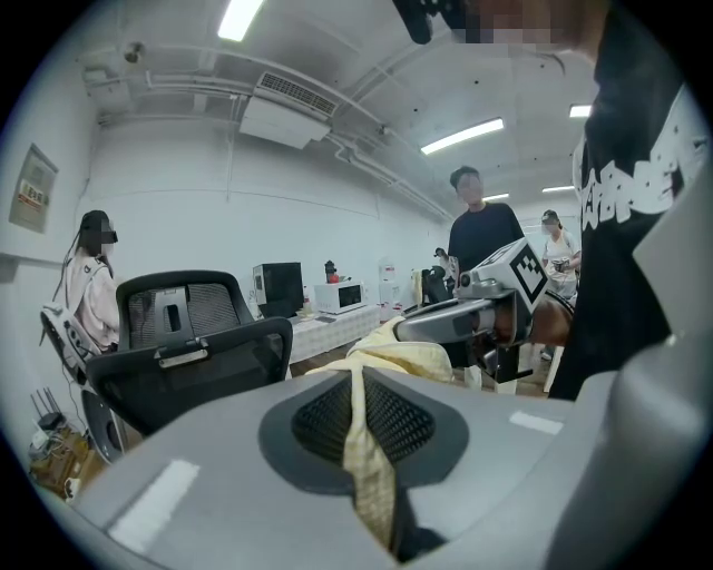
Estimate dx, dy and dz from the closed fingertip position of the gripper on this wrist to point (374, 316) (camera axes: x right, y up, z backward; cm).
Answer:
(16.8, -25.9, -142.2)

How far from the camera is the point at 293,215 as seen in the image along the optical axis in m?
2.090

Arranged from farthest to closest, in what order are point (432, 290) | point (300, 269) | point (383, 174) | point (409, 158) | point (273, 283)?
1. point (409, 158)
2. point (383, 174)
3. point (432, 290)
4. point (300, 269)
5. point (273, 283)

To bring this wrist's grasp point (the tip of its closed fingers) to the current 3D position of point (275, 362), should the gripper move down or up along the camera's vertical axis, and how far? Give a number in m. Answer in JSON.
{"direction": "down", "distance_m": 0.170}

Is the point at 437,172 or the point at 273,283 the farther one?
the point at 437,172

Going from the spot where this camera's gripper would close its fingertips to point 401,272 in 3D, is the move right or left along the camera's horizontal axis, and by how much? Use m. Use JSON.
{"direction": "right", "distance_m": 1.063}

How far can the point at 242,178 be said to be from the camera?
159.3 cm

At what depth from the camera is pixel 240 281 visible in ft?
5.414

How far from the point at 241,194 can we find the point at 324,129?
1.276 m

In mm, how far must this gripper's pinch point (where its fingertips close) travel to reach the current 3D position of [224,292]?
392

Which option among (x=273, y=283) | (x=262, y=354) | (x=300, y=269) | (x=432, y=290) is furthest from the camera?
(x=432, y=290)

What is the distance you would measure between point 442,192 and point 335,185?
13.366 ft

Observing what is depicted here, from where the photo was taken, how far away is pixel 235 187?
1555 millimetres

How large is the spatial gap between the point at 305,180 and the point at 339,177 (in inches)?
27.28

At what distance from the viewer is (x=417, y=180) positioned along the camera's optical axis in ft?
12.743

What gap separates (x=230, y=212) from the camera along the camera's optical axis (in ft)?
5.064

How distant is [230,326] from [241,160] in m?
2.293

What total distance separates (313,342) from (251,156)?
233.5 centimetres

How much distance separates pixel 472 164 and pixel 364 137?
333.8cm

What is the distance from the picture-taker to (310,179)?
2241mm

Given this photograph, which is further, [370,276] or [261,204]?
[370,276]

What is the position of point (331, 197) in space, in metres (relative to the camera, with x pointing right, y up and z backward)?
(-0.394, 1.385, -2.514)

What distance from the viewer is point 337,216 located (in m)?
2.591

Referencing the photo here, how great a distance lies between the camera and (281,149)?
187.8cm

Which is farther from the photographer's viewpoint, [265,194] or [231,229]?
[265,194]

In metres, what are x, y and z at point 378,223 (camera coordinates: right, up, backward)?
(0.453, 1.224, -3.277)

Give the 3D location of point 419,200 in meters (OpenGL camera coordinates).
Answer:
(1.580, 2.053, -3.779)
